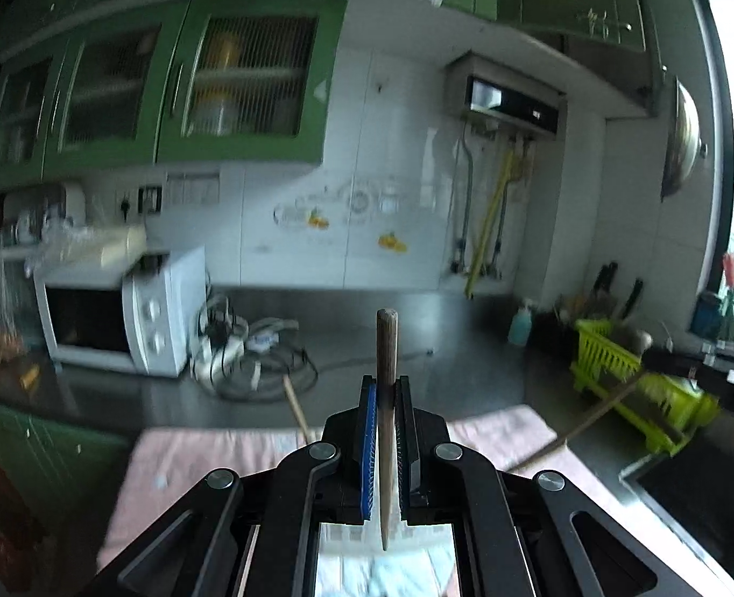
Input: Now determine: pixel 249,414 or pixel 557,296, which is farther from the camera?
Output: pixel 557,296
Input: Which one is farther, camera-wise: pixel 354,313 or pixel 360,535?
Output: pixel 354,313
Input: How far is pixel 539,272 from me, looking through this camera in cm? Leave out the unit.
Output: 105.6
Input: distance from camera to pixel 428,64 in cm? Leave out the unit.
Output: 86.3
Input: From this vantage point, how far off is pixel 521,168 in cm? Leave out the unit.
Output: 103.2
